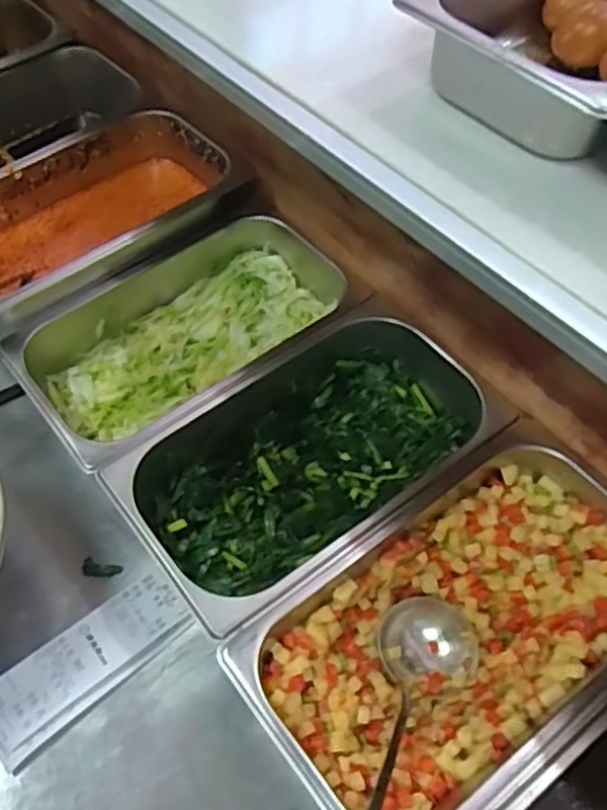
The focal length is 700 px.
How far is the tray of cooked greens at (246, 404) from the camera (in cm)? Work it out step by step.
Edges: (154, 558), (443, 351)
Real size ≈ 31.4 cm
Size in the image = √((443 - 154)² + (558 - 351)²) = 355 px
Depth = focal length · real size / size in the image = 700 · 31.4 / 355 = 61.9 cm
